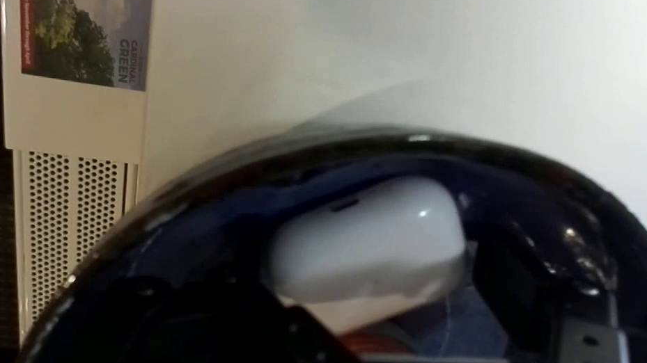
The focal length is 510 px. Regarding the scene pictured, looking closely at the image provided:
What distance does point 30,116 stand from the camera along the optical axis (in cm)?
31.3

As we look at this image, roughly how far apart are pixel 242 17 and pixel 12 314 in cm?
120.1

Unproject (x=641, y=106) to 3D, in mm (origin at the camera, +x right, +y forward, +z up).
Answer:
(109, 186, 26)

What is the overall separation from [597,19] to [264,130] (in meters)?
0.111

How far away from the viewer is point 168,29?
0.144 meters

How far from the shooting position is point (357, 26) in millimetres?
155

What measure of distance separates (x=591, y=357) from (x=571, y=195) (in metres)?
0.055

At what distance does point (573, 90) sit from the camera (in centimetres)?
17.8

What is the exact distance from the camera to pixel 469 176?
5.79 inches

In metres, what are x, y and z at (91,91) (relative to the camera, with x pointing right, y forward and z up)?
(-0.145, 0.311, 0.057)

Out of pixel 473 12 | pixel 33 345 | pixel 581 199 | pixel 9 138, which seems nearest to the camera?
pixel 33 345

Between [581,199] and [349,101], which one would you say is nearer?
[581,199]

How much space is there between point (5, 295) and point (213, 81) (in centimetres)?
115.9

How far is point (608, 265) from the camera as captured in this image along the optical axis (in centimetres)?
15.1

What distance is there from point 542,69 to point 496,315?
81 mm

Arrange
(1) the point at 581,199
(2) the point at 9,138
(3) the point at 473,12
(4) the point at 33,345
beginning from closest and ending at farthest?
(4) the point at 33,345
(1) the point at 581,199
(3) the point at 473,12
(2) the point at 9,138

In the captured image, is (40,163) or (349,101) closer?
(349,101)

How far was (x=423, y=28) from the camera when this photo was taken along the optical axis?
0.159m

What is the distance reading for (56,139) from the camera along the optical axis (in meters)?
0.321

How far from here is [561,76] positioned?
0.575 feet

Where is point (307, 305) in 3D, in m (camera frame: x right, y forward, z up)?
(-0.005, 0.146, -0.036)

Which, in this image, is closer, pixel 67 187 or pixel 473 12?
pixel 473 12

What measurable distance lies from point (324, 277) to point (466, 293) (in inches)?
2.40
